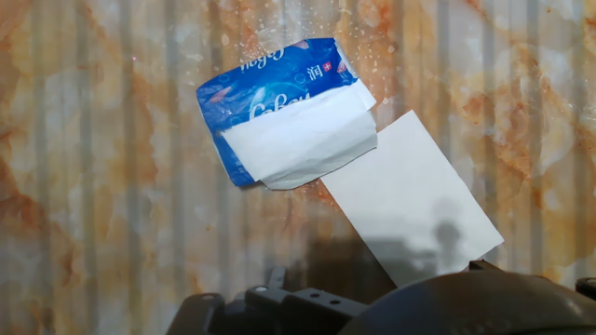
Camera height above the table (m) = 0.427
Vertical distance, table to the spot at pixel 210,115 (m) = 0.046
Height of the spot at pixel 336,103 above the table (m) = 0.044
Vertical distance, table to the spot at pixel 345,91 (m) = 0.044
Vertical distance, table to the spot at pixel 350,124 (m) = 0.045
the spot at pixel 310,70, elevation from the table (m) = 0.031
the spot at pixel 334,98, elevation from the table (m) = 0.044
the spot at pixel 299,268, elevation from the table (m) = 0.000
